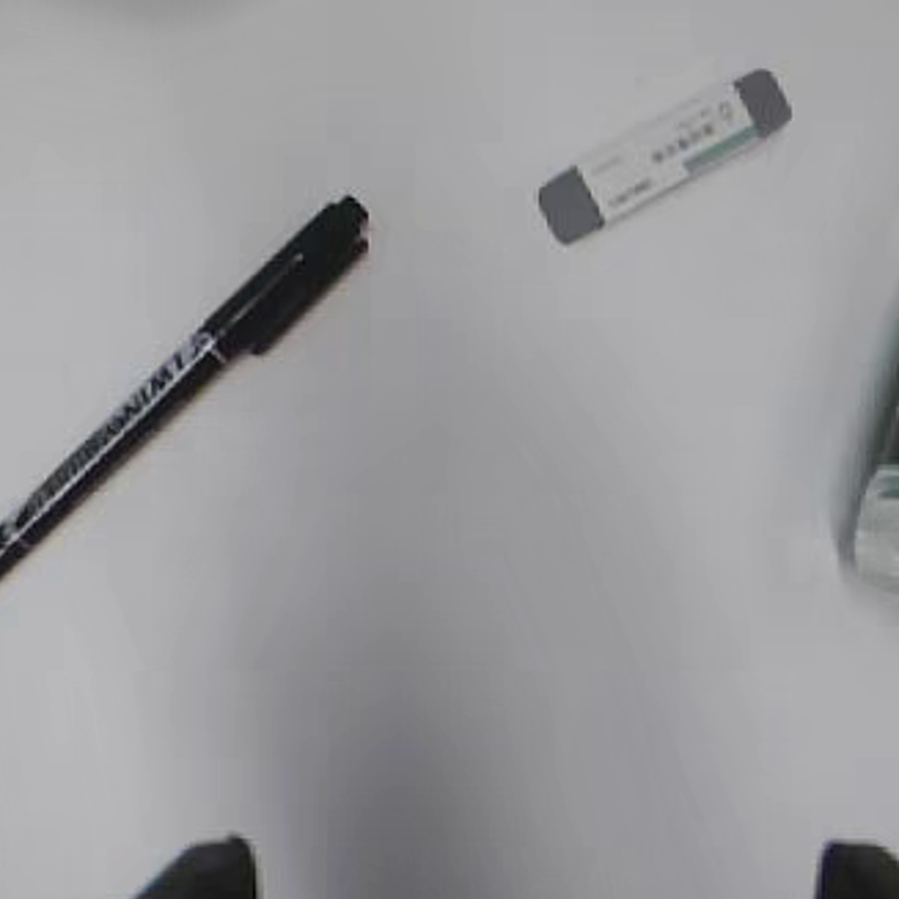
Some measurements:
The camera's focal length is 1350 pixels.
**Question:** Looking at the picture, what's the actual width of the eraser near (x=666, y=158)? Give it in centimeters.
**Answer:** 1.8 cm

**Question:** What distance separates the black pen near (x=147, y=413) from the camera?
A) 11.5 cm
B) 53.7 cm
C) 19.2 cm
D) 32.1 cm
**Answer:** D) 32.1 cm

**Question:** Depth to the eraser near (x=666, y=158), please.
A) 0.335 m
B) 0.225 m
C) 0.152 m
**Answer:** A) 0.335 m

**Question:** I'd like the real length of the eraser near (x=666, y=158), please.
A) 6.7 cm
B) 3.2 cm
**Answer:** A) 6.7 cm

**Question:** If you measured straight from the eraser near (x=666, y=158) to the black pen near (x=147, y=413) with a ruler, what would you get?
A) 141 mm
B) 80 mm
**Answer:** A) 141 mm

